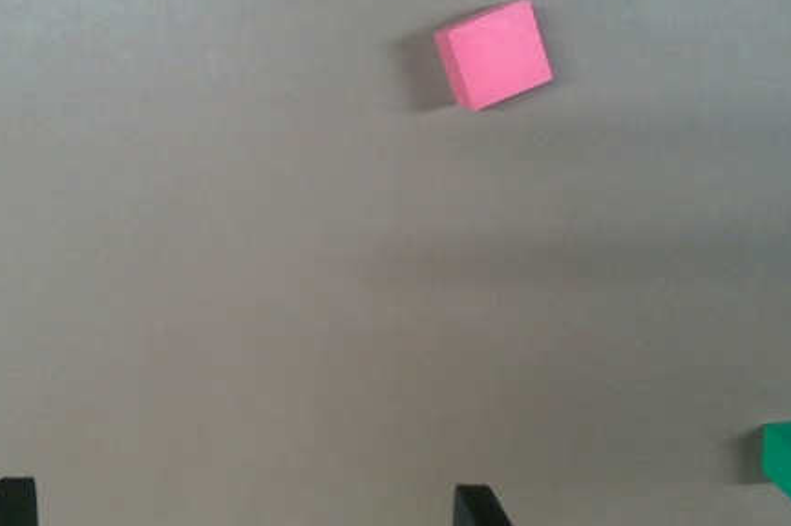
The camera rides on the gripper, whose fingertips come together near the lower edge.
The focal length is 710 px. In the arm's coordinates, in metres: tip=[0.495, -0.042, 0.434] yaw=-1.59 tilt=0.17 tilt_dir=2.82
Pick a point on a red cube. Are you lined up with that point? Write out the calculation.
Red cube: pixel (494, 53)
Going straight down, the gripper lands at: (304, 200)
Error right in the picture ≈ 0.138 m
Error up in the picture ≈ 0.113 m
Picture right, in the arm's axes = (cos(yaw), sin(yaw)) = (cos(-1.59), sin(-1.59)) = (-0.019, -1.000)
Picture up, in the arm's axes = (-sin(yaw), cos(yaw)) = (1.000, -0.019)
Move = error right * picture right + error up * picture up = 0.138 * (-0.019, -1.000) + 0.113 * (1.000, -0.019) = (0.110, -0.140) m
Target = tip + move = (0.495, -0.042) + (0.110, -0.140) = (0.605, -0.182) m
Length of the move = sqrt(0.110^2 + (-0.140)^2) = 0.178 m
Lined up (within 0.02 m)? 0.178 >= 0.02, so no
